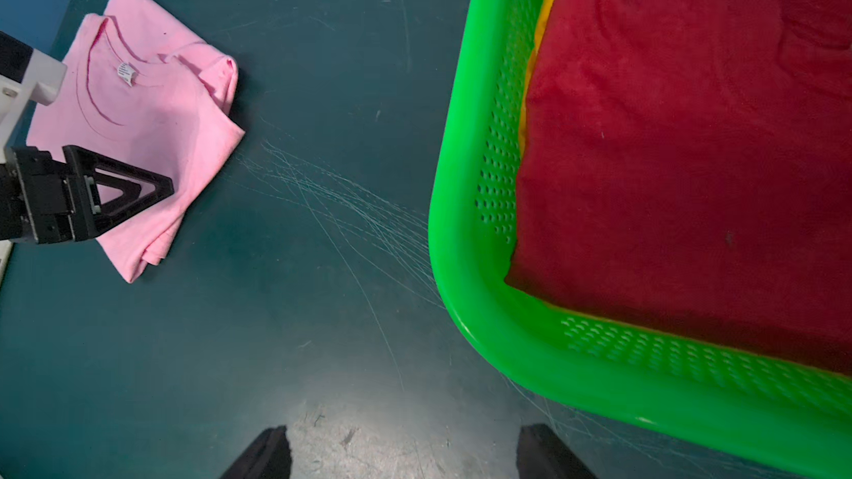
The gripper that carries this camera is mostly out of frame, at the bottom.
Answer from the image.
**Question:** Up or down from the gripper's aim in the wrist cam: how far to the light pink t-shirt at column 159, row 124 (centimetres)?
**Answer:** 4.8 up

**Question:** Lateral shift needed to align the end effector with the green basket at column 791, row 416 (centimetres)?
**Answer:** 13.5 right

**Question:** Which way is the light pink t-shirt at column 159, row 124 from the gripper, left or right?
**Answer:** left

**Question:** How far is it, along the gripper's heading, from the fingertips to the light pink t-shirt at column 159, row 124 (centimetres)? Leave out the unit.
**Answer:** 33.0

